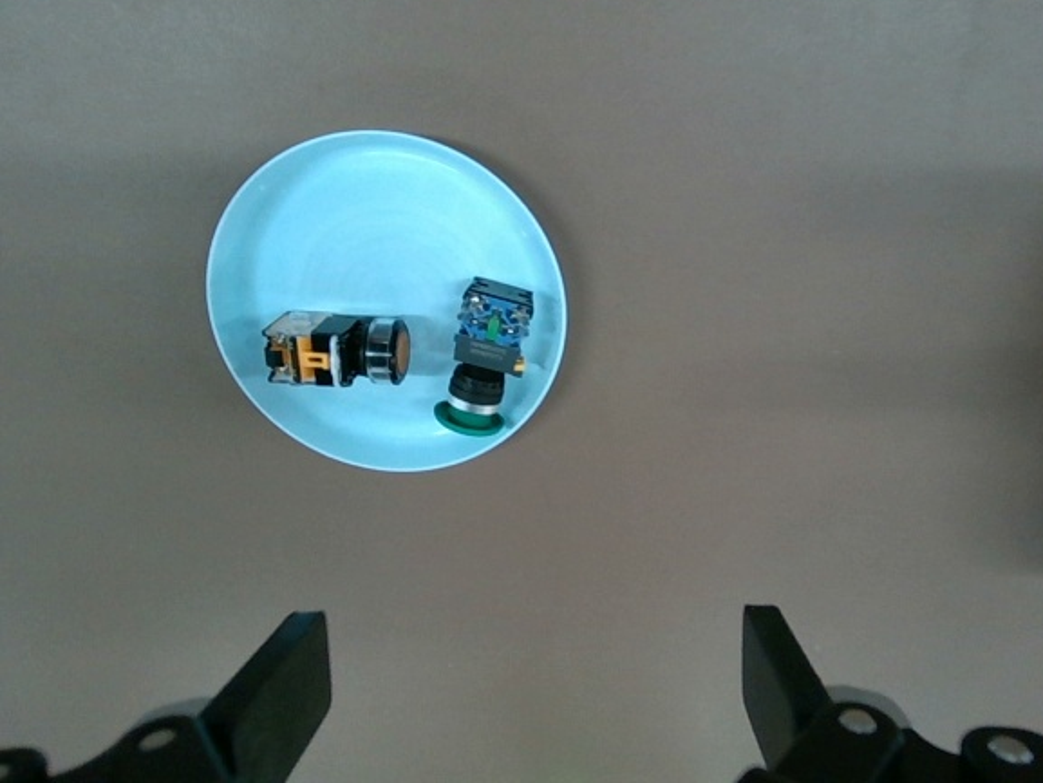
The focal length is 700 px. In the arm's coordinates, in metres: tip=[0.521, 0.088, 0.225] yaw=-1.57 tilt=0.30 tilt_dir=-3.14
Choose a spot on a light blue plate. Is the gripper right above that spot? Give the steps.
Light blue plate: pixel (371, 223)
Spot straight below the gripper: (562, 320)
Offset right in the image ≈ -0.098 m
Offset up in the image ≈ 0.050 m
Image right, in the arm's axes = (cos(yaw), sin(yaw)) = (cos(-1.57), sin(-1.57)) = (0.001, -1.000)
Image up, in the arm's axes = (-sin(yaw), cos(yaw)) = (1.000, 0.001)
Move = offset right × image right + offset up × image up = -0.098 × (0.001, -1.000) + 0.050 × (1.000, 0.001) = (0.050, 0.098) m
Target = tip + move = (0.521, 0.088) + (0.050, 0.098) = (0.571, 0.186) m
Distance to move = √(0.050² + 0.098²) = 0.110 m
Lined up (within 0.02 m)? 0.110 ≥ 0.02, so no
